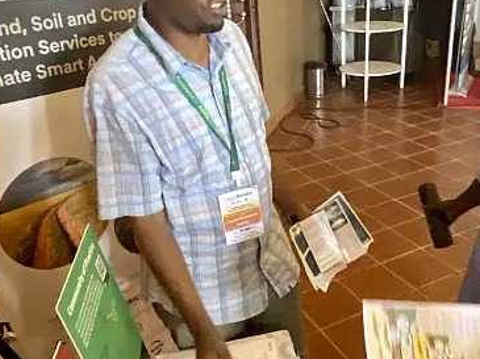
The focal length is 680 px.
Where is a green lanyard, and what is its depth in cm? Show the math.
Location: (200, 105)
Opposite edges: (138, 25), (240, 170)
Apparent size = √((240 - 138)² + (170 - 25)²) = 177 px
Actual size ≈ 30.0 cm
Depth = focal length · actual size / apparent size = 680 · 30.0 / 177 = 115.3 cm
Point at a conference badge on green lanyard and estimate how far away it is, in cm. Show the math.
Location: (242, 195)
Opposite edges: (137, 26), (255, 237)
Apparent size = √((255 - 137)² + (237 - 26)²) = 242 px
Actual size ≈ 43.8 cm
Depth = focal length · actual size / apparent size = 680 · 43.8 / 242 = 123.1 cm
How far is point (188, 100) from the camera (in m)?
1.143
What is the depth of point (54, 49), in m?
1.389
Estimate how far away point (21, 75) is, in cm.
134.2
